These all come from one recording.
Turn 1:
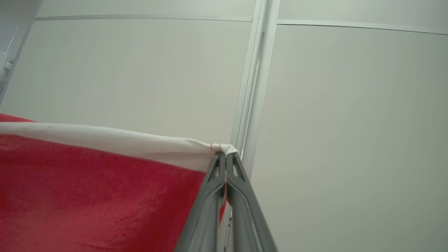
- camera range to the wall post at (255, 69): 49.1 centimeters.
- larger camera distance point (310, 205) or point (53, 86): Point (53, 86).
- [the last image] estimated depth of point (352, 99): 43.1 centimeters.
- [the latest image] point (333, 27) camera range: 47.0 centimeters.
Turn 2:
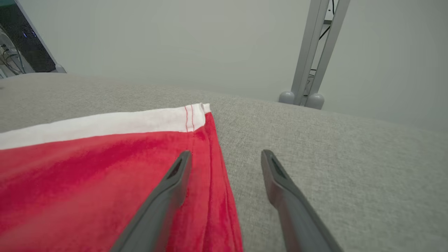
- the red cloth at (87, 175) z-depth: 11.8 centimeters.
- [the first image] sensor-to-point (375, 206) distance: 38.4 centimeters.
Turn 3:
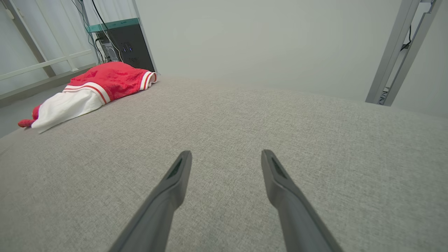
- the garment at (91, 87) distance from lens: 31.2 centimeters.
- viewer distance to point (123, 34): 147.4 centimeters.
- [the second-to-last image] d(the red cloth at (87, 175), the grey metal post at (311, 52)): 45.5 centimeters.
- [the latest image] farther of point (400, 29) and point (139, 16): Point (139, 16).
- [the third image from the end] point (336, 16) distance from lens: 47.2 centimeters.
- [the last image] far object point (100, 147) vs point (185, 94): Point (185, 94).
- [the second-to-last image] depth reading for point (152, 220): 6.4 centimeters.
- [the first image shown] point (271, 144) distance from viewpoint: 45.4 centimeters.
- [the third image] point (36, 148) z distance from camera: 24.2 centimeters.
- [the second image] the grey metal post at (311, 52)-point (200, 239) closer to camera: Point (200, 239).
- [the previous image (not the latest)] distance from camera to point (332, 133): 15.4 centimeters.
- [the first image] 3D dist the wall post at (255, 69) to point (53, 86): 71.9 centimeters.
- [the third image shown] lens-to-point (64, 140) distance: 24.4 centimeters.
